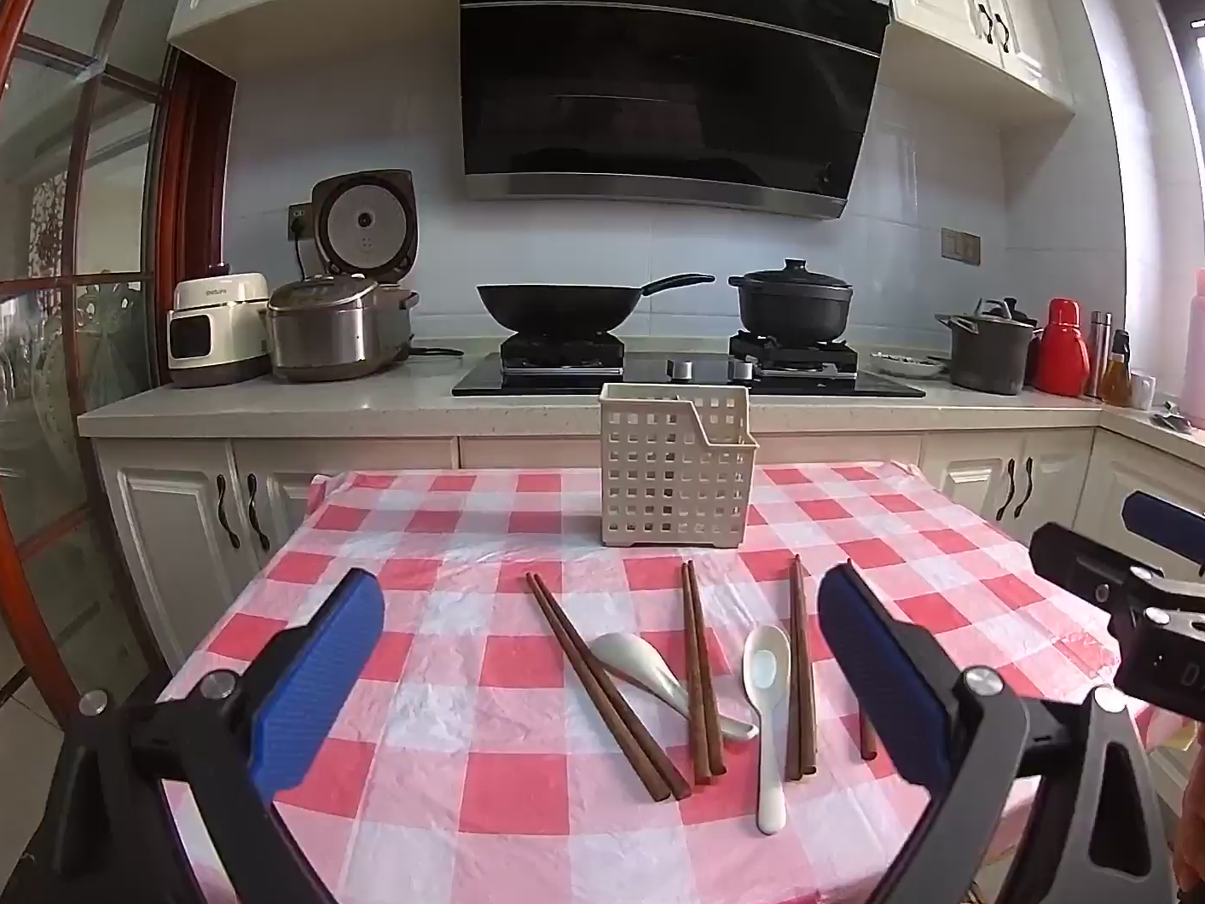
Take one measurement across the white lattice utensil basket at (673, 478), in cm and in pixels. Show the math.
Actual size ≈ 14.1 cm
Opposite edges: (601, 464), (753, 466)
Apparent size = sqrt((753 - 601)^2 + (466 - 464)^2) = 152 px
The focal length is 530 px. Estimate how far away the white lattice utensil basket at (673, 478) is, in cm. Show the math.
Distance = focal length * actual size / apparent size = 530 * 14.1 / 152 = 49.2 cm
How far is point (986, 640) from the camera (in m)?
0.315
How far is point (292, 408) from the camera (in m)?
0.672
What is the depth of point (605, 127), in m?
0.982
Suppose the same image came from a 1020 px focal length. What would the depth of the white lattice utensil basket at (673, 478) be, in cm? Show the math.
Distance = focal length * actual size / apparent size = 1020 * 14.1 / 152 = 94.6 cm
